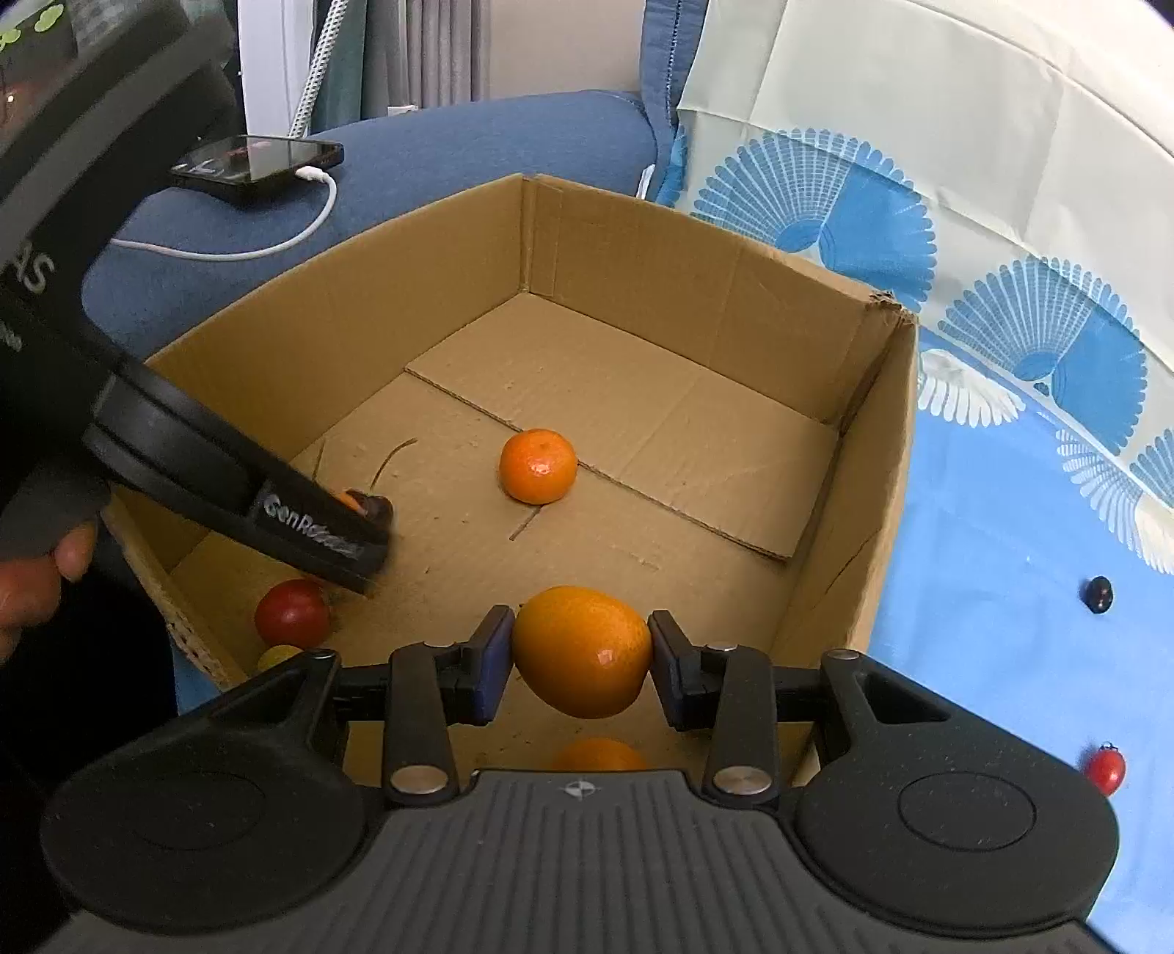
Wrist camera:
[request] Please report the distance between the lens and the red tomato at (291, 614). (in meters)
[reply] 0.195 meters
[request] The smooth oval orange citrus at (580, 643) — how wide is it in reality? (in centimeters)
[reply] 3.3 centimeters
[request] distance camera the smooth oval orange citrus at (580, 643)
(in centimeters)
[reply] 11.8 centimeters
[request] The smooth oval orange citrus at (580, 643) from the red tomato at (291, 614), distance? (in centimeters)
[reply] 14.0 centimeters
